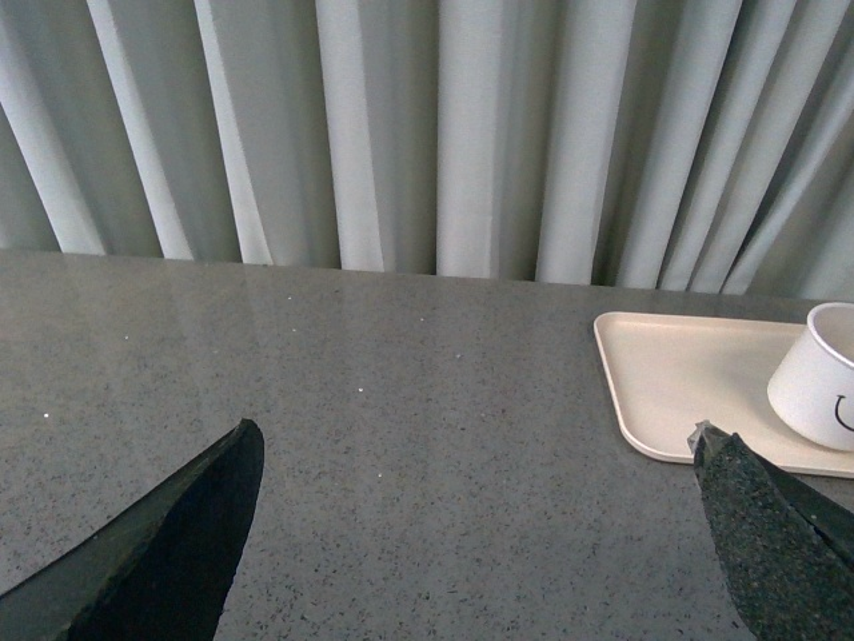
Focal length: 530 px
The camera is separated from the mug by 411 mm.
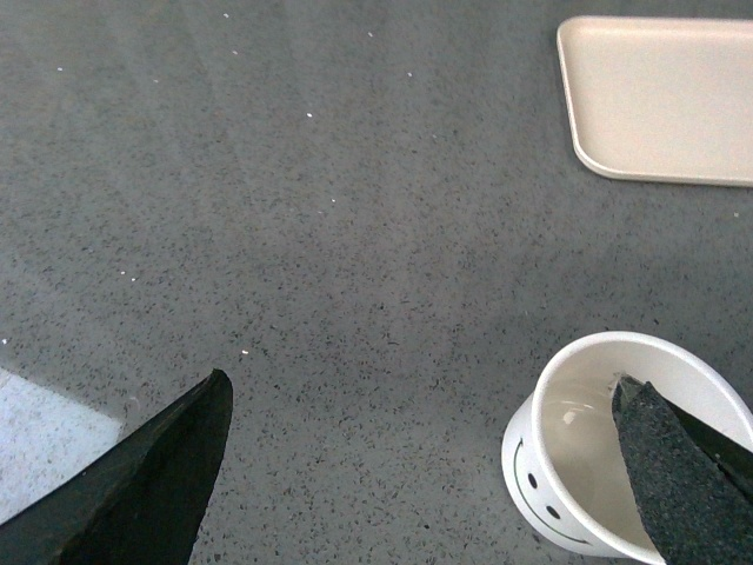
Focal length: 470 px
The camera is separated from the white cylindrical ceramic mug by 183 mm.
